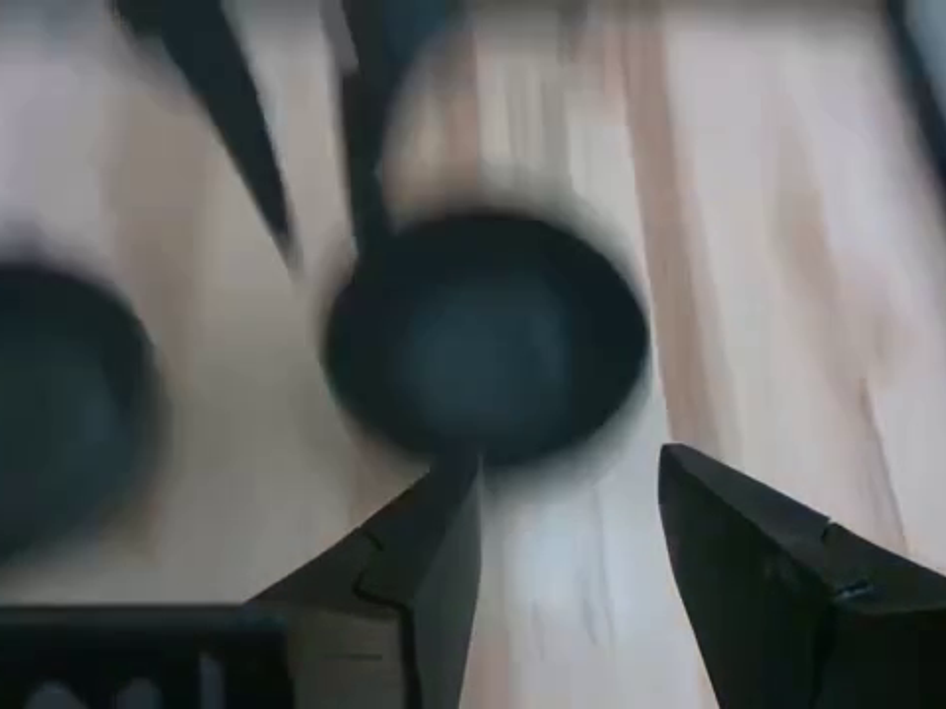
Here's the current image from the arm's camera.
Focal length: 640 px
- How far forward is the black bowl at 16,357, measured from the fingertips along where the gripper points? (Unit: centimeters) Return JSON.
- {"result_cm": 17.6}
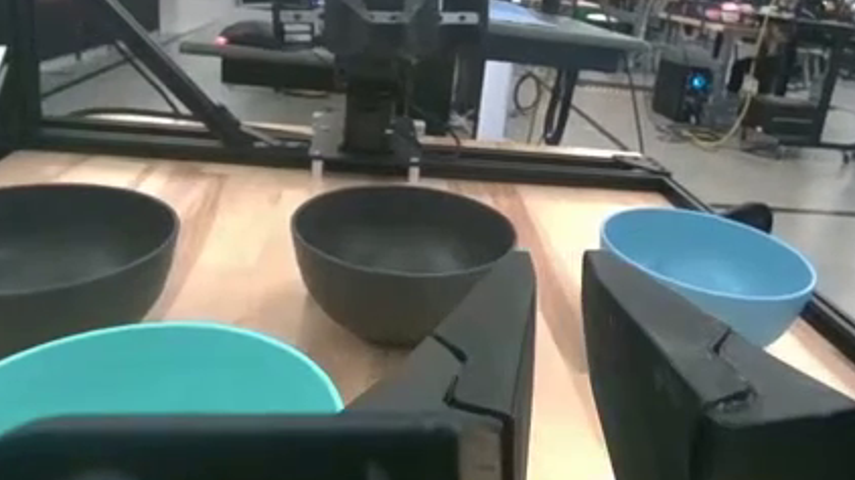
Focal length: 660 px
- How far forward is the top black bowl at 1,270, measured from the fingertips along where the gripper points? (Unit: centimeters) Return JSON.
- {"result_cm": 25.0}
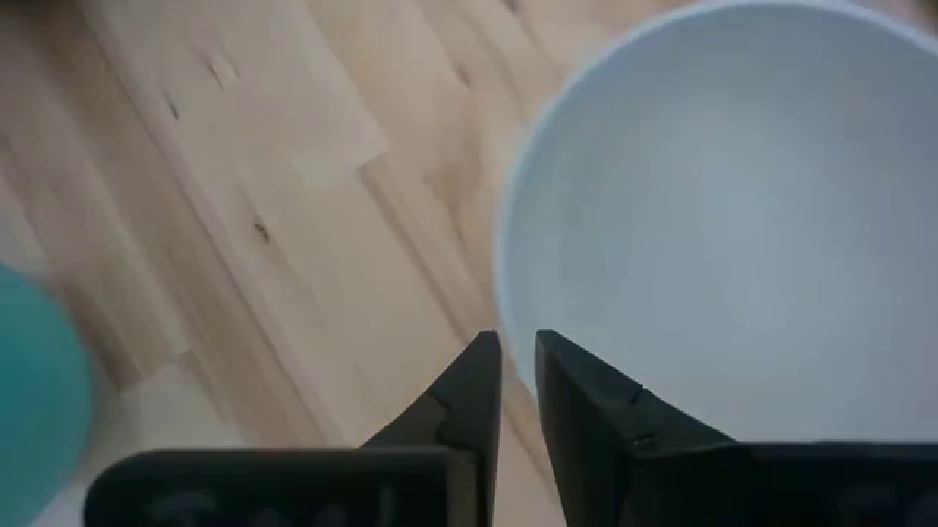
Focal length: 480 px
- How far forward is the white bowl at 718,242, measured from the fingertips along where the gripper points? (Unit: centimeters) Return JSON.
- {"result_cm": 9.4}
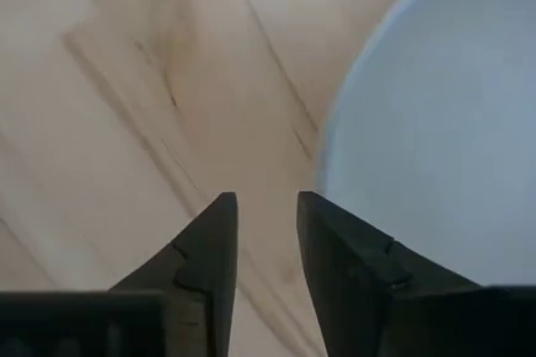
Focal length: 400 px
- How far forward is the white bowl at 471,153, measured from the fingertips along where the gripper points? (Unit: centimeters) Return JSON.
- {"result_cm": 6.7}
